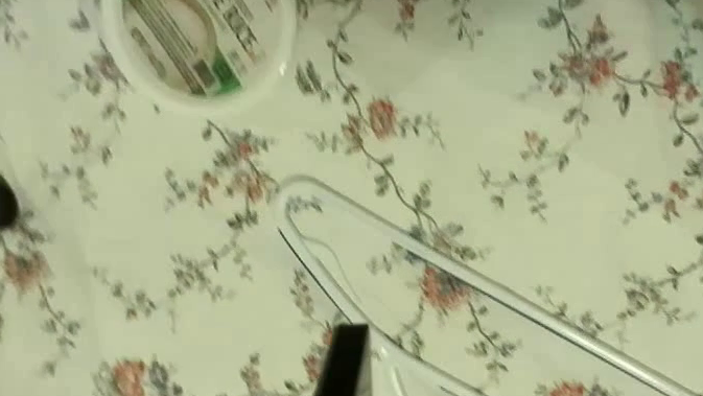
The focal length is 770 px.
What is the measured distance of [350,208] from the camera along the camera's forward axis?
0.548 meters

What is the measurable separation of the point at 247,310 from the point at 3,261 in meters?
0.194

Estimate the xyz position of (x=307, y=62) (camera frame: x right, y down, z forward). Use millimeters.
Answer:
(-29, -93, 544)

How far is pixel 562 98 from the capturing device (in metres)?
0.509

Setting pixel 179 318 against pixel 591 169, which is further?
pixel 179 318

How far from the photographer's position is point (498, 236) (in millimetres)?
525

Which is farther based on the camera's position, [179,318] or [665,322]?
[179,318]

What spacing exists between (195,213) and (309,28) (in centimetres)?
15.7

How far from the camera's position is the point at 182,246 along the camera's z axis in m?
0.580

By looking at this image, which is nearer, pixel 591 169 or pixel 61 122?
pixel 591 169

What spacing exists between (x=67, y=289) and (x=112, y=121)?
0.438ft

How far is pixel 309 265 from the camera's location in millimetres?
559

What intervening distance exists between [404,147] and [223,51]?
0.138 m

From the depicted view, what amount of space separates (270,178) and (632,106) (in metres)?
0.256

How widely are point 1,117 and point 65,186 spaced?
67 millimetres

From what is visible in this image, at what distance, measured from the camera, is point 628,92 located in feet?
1.640

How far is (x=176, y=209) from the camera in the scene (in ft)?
1.899

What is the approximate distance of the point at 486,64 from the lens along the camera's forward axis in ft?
1.699

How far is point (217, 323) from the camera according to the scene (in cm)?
57.8

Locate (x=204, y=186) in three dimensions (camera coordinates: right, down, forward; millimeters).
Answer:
(-105, -7, 572)

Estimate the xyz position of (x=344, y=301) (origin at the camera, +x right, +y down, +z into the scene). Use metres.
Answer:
(-0.005, 0.075, 0.555)
